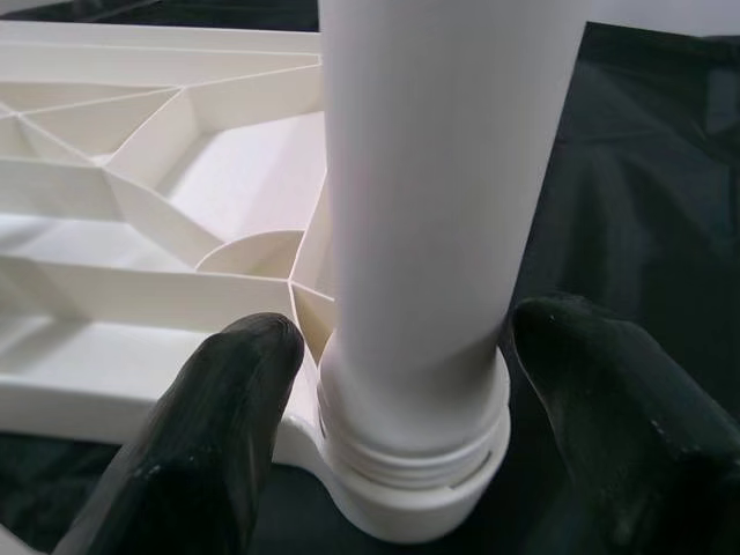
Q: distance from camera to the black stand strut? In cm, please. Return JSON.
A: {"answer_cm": null}
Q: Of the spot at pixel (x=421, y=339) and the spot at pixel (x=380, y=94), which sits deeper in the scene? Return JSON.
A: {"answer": "spot at pixel (x=421, y=339)"}
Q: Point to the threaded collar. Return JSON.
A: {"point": [416, 464]}
